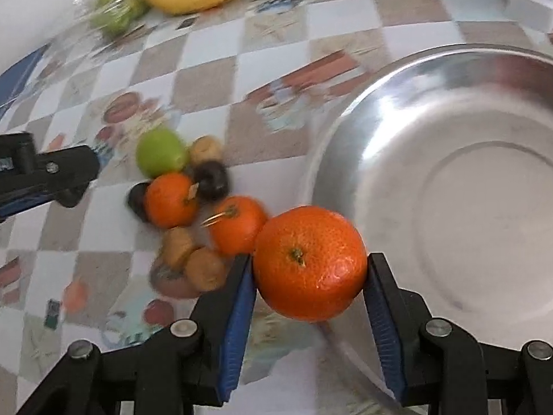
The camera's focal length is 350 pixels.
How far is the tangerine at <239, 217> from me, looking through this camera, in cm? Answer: It's about 18.6 centimeters away.
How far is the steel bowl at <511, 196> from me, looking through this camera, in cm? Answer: It's about 18.3 centimeters away.
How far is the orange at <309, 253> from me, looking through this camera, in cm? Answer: It's about 10.6 centimeters away.
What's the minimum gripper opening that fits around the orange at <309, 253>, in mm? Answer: About 37 millimeters, judging by the image.
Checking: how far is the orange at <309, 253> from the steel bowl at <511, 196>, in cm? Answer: roughly 14.5 centimeters
